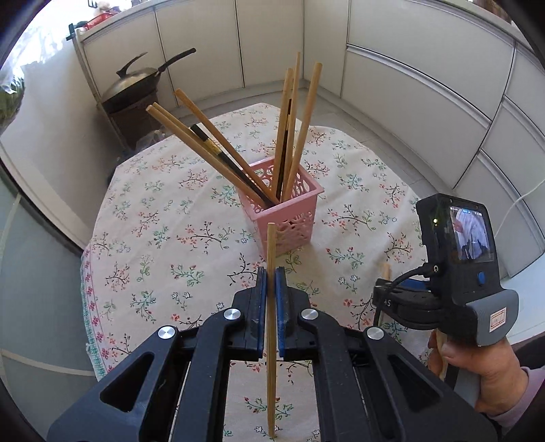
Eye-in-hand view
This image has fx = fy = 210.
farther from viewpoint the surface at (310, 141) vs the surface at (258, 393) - The surface at (310, 141)
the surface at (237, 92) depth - 109 centimetres
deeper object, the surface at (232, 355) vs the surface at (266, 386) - The surface at (266, 386)
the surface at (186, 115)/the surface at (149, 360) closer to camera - The surface at (149, 360)
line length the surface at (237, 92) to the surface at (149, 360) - 134 centimetres
